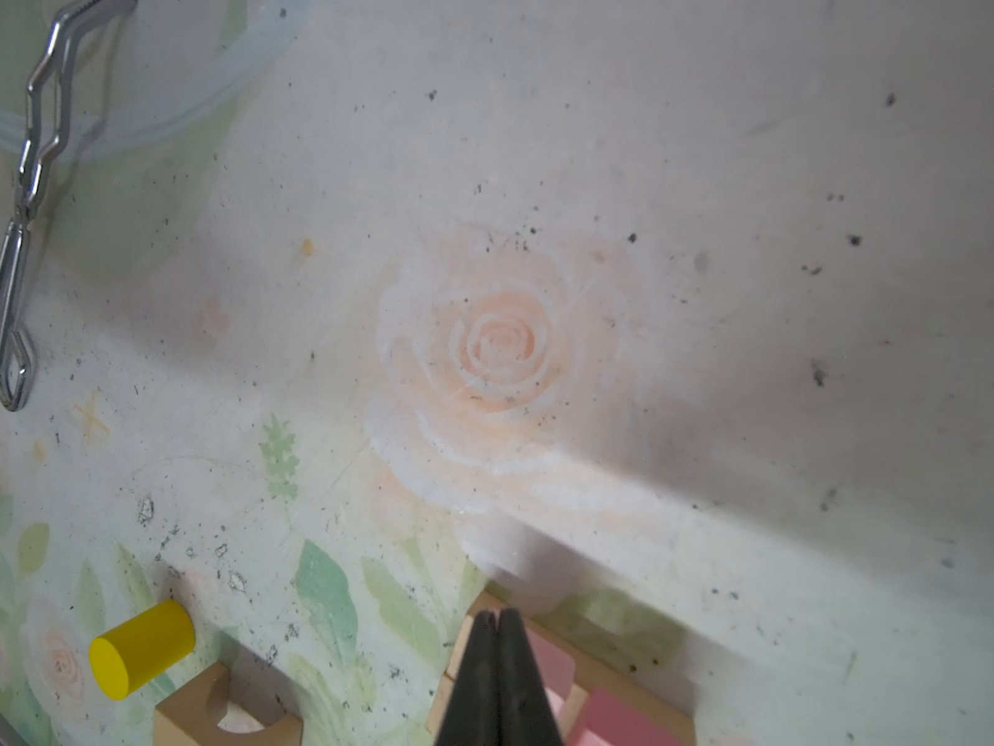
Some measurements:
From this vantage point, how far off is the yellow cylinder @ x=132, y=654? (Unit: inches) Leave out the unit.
7.7
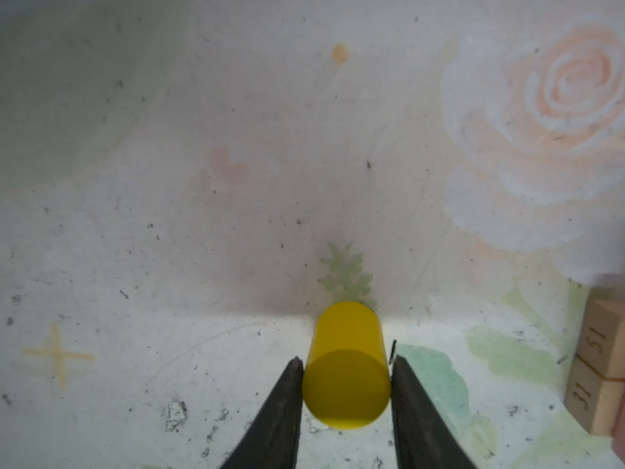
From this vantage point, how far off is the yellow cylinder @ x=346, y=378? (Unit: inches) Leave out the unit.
3.3
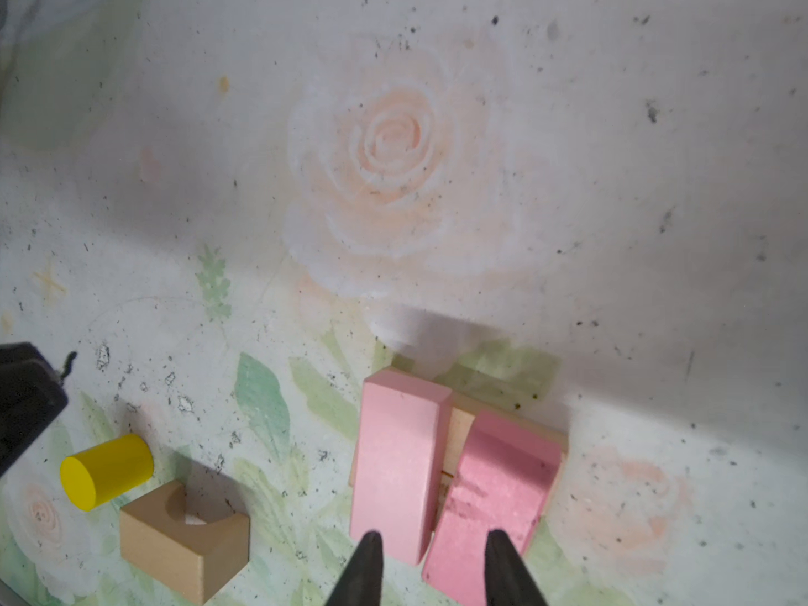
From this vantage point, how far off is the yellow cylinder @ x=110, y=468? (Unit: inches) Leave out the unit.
8.1
